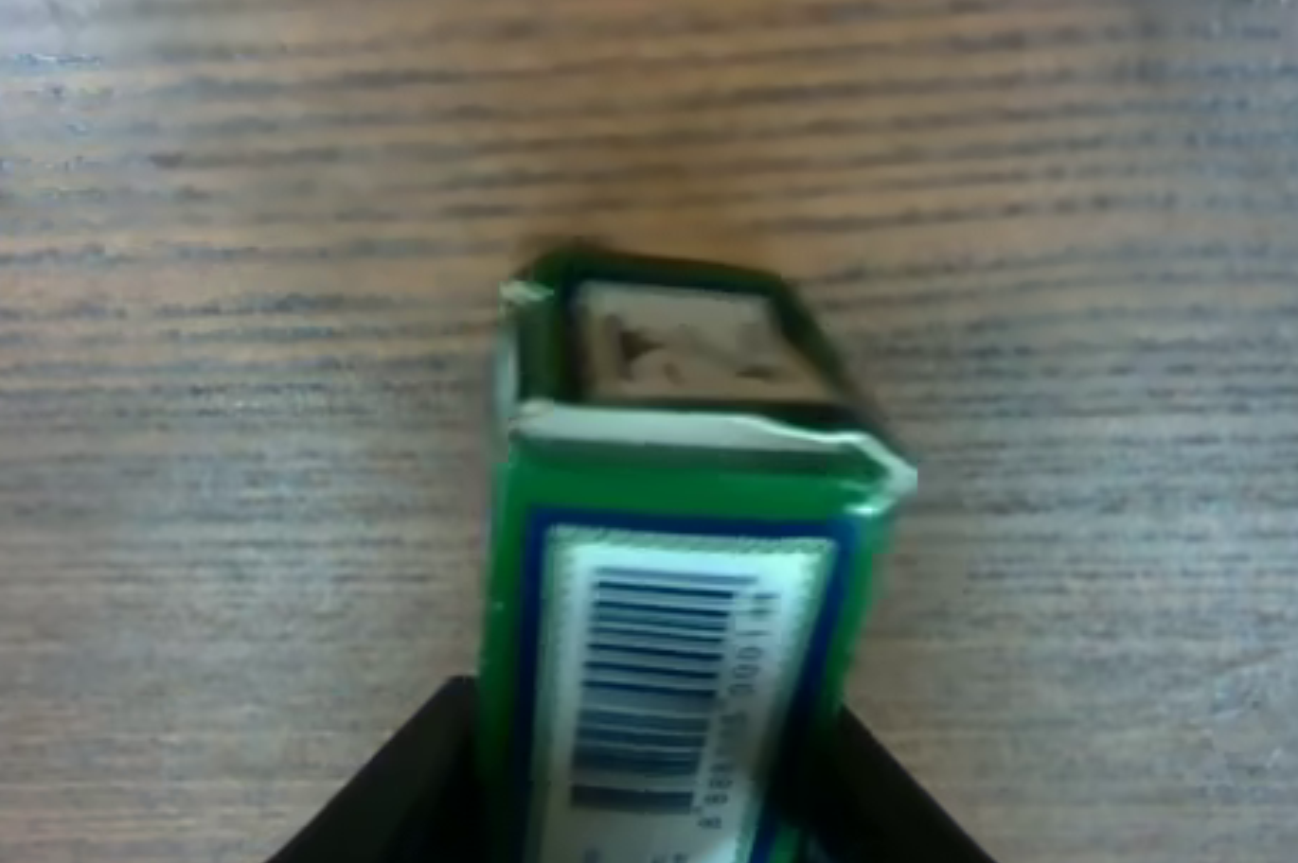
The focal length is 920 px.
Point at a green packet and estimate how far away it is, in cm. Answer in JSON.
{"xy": [705, 478], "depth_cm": 6.0}
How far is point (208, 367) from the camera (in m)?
0.088
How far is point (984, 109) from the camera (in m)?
0.076
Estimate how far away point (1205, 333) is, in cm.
8.6
